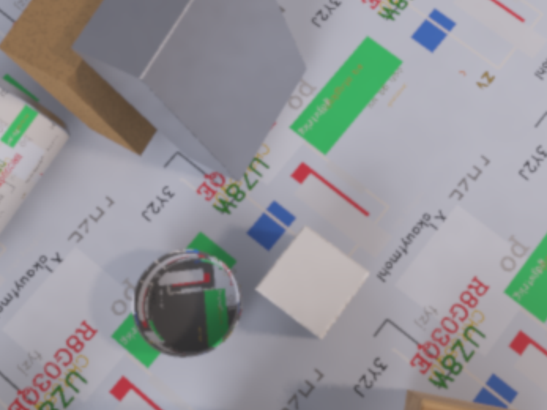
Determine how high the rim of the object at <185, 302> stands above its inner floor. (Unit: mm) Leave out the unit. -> 24
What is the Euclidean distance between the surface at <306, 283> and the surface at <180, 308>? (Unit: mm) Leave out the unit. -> 87
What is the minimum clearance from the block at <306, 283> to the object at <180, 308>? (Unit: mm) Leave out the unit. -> 11
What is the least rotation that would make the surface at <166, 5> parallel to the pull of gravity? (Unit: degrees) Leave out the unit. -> 77
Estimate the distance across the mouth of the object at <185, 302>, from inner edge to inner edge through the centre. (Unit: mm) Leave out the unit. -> 58
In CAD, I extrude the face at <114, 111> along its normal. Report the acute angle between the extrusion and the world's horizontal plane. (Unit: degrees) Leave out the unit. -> 0
